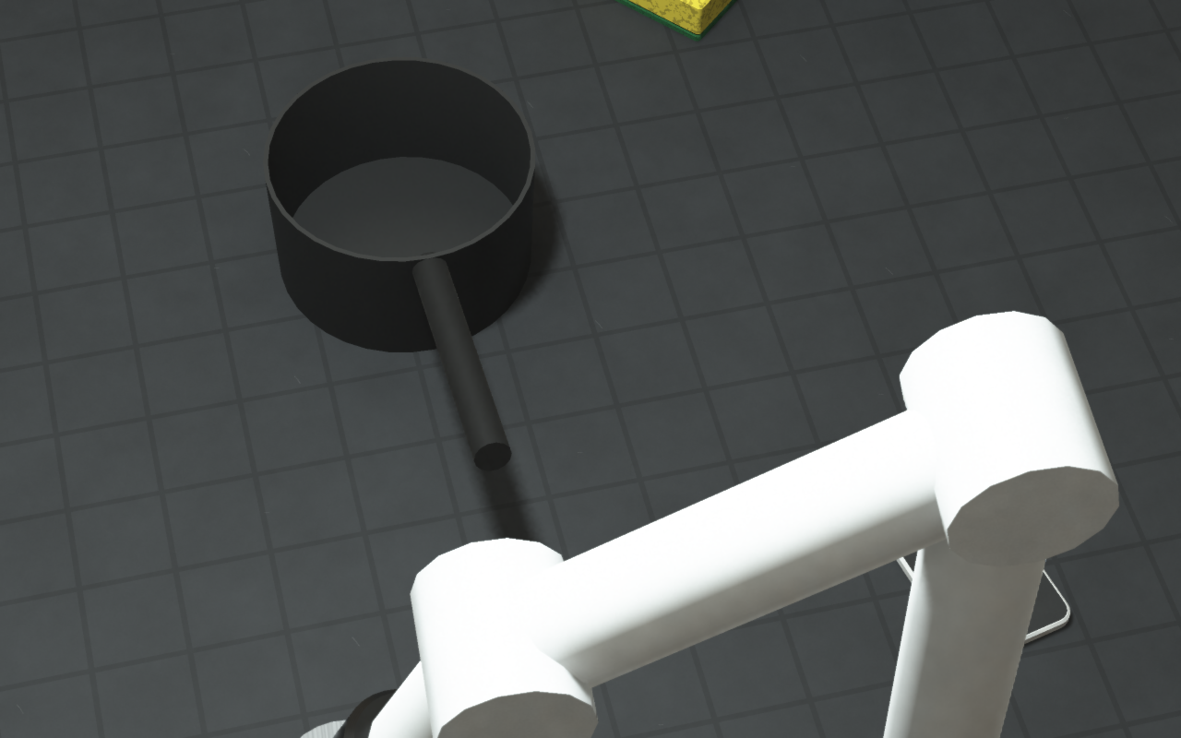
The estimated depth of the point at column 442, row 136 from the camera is 1.71 metres.
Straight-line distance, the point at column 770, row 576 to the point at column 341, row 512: 0.72 metres.
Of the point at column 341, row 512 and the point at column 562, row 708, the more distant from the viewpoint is the point at column 341, row 512.
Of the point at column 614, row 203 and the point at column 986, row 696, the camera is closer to the point at column 986, row 696.
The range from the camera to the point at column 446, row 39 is 1.80 metres.
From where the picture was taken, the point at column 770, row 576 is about 0.87 metres away.
